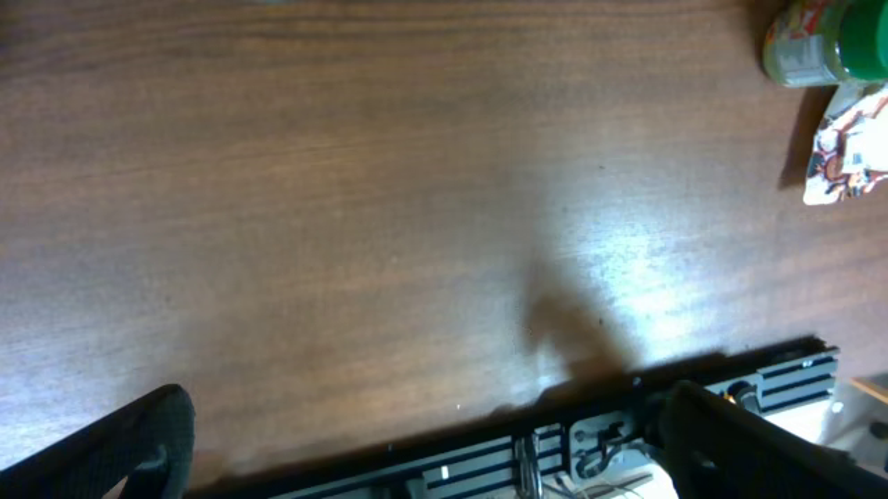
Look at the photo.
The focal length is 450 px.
Quick one: fingertip distance to the green-lidded jar near (827,33)? Answer: 38.7 centimeters
